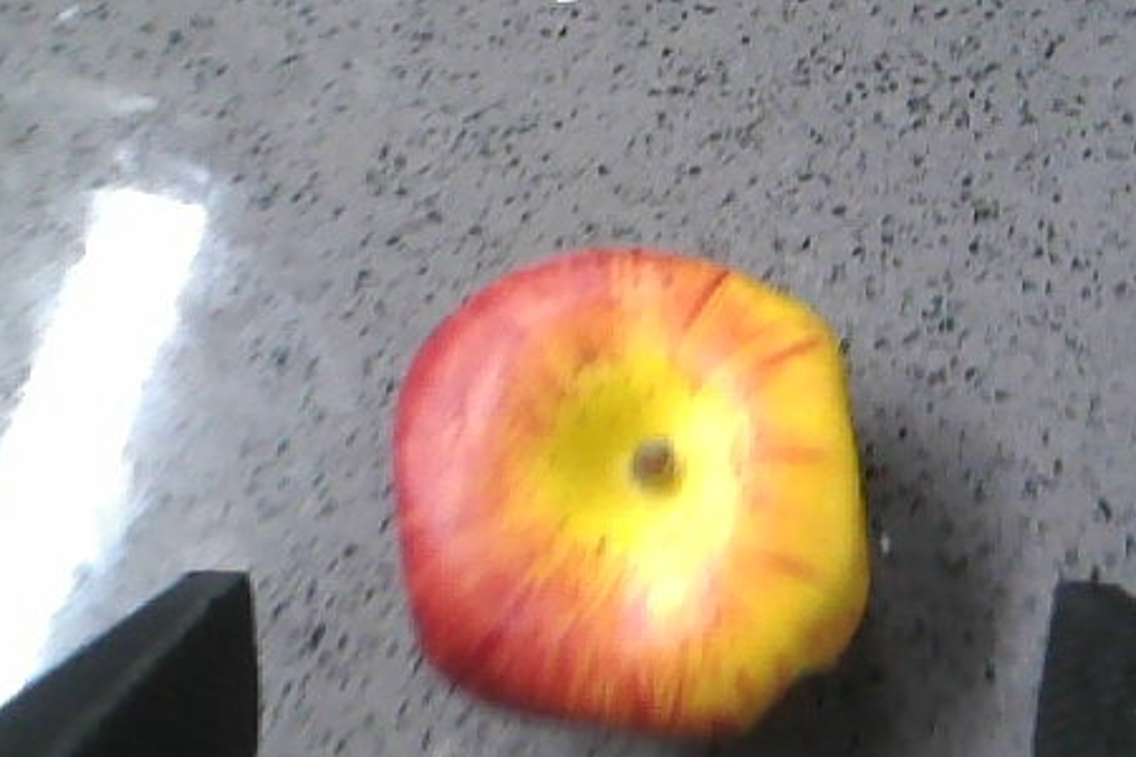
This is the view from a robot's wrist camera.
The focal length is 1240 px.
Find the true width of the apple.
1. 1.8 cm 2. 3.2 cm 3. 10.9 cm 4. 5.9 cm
4
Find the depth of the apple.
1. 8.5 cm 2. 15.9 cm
2
